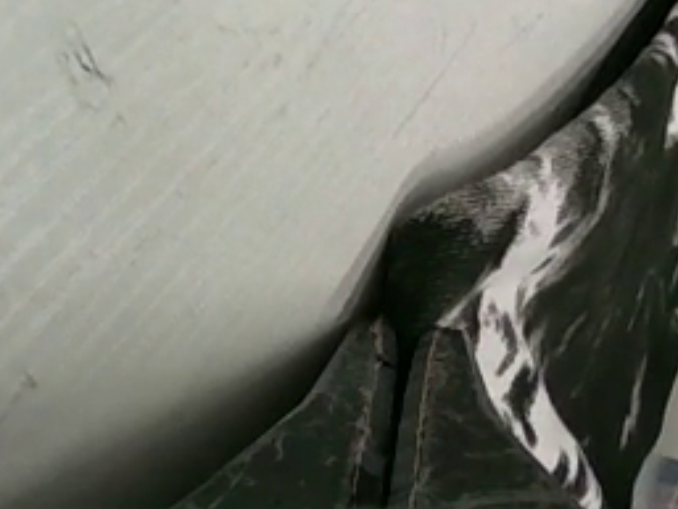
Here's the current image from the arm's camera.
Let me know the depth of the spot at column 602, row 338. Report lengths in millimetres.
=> 256 mm
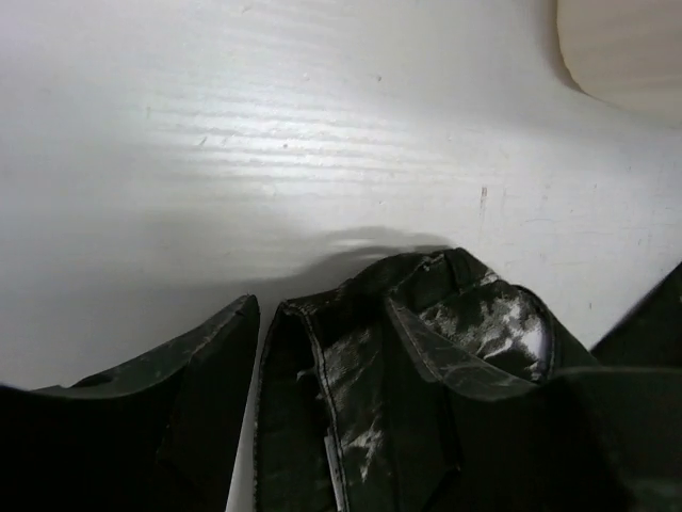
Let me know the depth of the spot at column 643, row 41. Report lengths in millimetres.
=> 158 mm
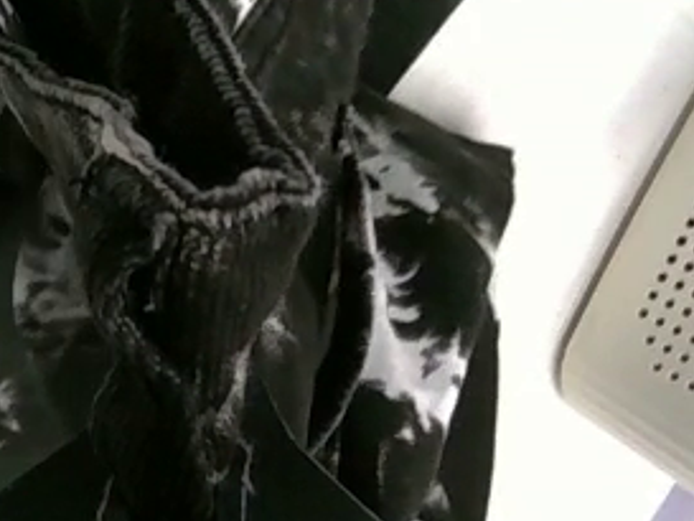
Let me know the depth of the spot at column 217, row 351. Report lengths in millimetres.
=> 99 mm
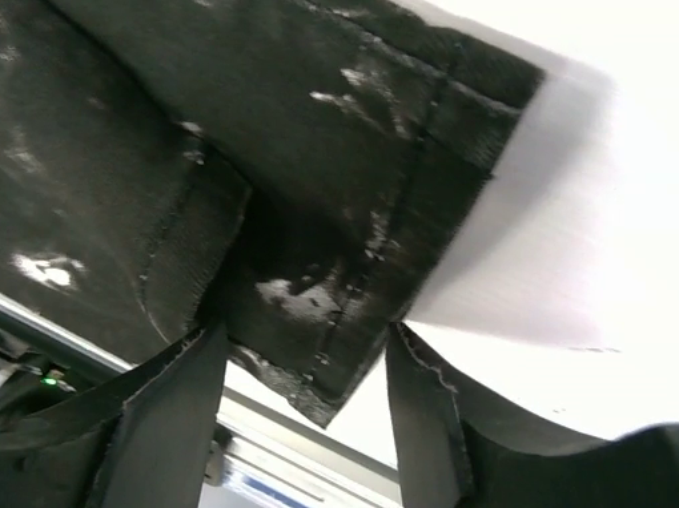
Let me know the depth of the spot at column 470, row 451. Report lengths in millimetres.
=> 66 mm
